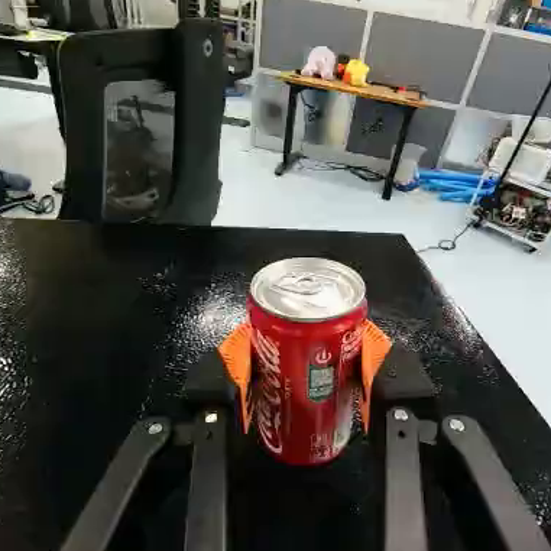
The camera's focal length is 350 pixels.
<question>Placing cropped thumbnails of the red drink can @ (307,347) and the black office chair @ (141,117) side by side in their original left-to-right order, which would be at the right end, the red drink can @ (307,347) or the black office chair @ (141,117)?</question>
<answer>The red drink can</answer>
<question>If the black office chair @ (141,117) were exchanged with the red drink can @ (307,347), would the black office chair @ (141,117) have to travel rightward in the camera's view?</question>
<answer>Yes</answer>
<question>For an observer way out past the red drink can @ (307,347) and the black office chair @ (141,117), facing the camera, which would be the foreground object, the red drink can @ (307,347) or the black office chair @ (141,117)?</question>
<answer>The black office chair</answer>
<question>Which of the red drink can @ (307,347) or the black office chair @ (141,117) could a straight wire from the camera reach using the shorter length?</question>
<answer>The red drink can</answer>
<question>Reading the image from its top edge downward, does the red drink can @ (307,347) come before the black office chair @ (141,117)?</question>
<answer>No</answer>
